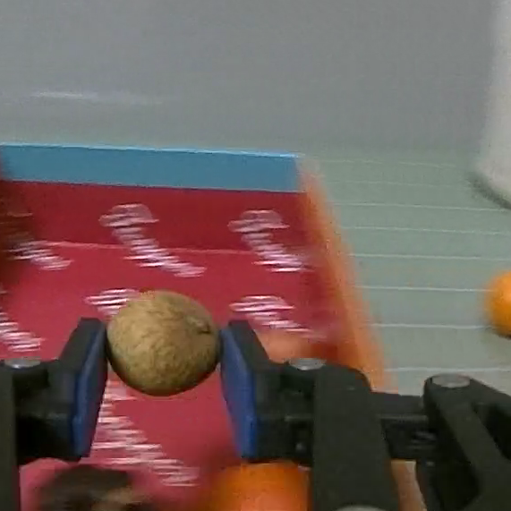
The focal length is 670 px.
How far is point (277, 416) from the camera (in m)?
0.100
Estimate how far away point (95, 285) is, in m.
0.326
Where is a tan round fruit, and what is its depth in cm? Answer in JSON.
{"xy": [161, 336], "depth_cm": 13.4}
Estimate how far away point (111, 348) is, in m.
0.137
